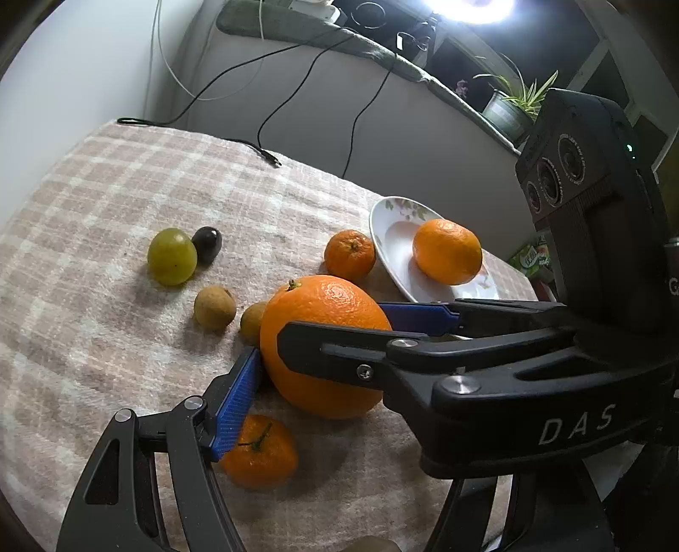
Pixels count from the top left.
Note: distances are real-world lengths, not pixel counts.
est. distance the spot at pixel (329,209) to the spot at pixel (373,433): 0.208 m
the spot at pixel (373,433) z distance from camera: 0.143 m
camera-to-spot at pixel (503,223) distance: 0.727 m
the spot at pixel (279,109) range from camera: 0.440 m
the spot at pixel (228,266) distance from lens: 0.170 m
